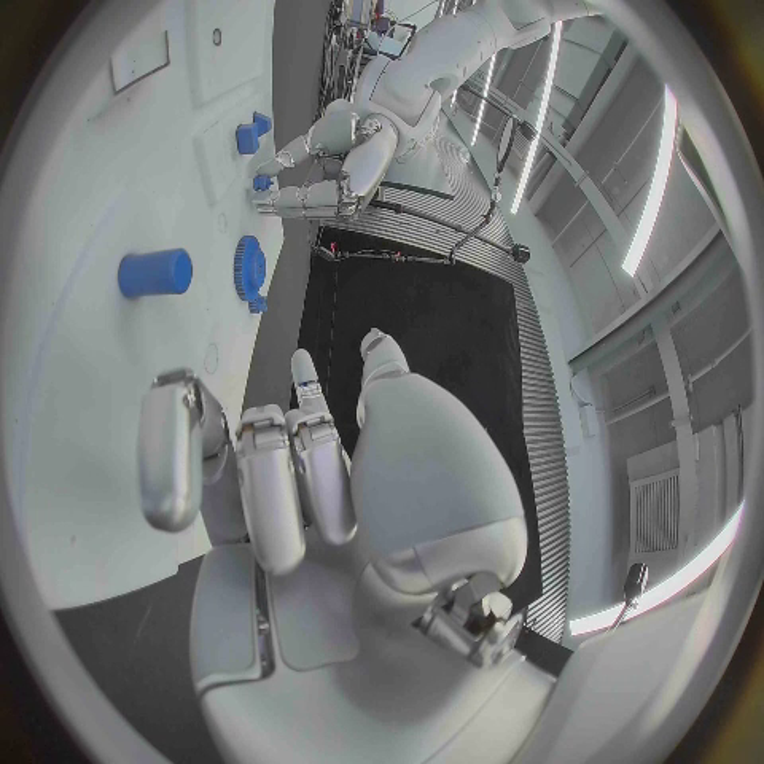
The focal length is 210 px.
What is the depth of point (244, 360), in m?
0.245
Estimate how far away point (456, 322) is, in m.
1.147
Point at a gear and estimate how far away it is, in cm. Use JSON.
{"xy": [249, 271], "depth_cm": 20.1}
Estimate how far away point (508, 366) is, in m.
1.220
